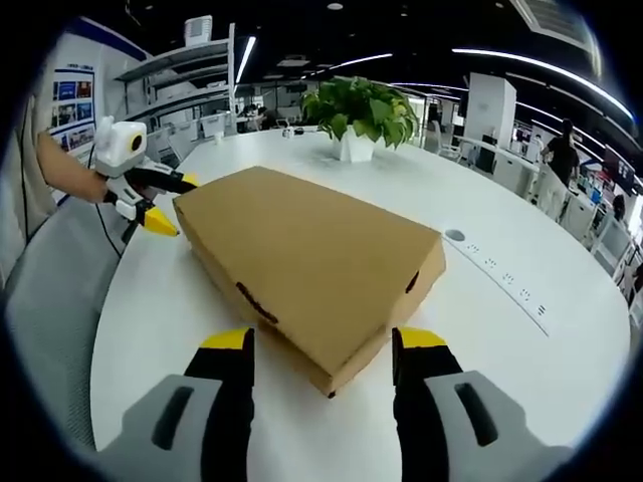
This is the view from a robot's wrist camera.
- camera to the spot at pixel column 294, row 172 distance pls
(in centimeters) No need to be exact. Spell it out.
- Fifty-eight centimetres.
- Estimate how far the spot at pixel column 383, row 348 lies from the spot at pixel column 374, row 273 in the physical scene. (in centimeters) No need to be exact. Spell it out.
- Ten centimetres.
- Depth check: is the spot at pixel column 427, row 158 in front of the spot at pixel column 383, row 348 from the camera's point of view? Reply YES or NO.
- NO.
